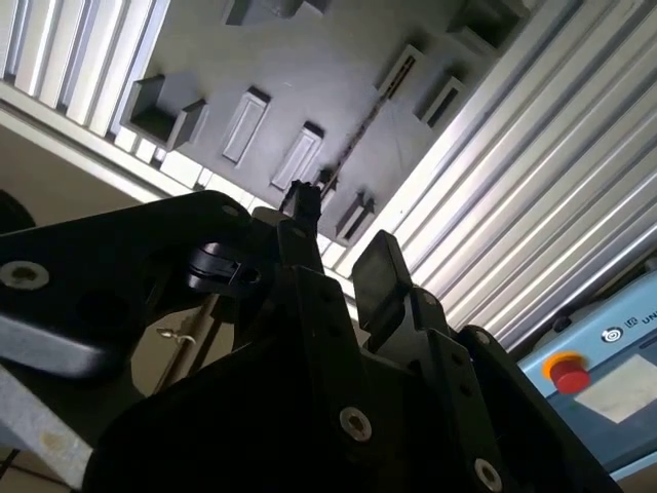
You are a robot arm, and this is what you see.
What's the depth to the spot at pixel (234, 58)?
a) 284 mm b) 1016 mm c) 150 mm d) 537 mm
a)
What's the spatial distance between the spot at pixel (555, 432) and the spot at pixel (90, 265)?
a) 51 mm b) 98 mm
b)
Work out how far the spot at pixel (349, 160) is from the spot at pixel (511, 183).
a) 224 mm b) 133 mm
b)
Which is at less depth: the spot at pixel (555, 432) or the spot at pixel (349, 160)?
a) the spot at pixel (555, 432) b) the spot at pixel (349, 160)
a)
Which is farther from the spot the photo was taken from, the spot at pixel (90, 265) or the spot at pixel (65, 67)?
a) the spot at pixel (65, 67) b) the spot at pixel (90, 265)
a)
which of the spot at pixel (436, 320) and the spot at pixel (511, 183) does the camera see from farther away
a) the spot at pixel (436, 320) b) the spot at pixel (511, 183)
b)
